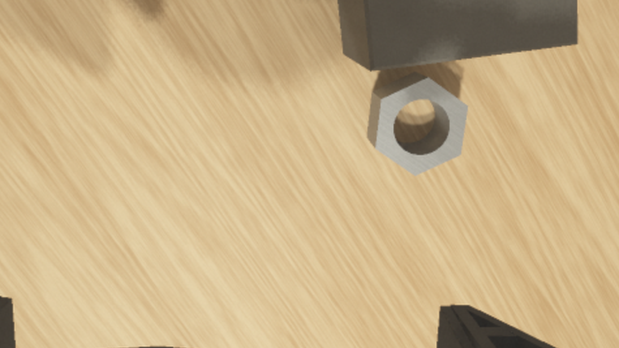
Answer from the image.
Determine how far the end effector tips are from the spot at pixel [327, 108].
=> 107 mm
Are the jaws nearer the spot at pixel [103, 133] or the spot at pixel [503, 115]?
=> the spot at pixel [103, 133]
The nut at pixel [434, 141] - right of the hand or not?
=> yes
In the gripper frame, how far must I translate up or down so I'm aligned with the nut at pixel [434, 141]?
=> up 17 mm
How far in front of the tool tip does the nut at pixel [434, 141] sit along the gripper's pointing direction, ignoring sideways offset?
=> 90 mm
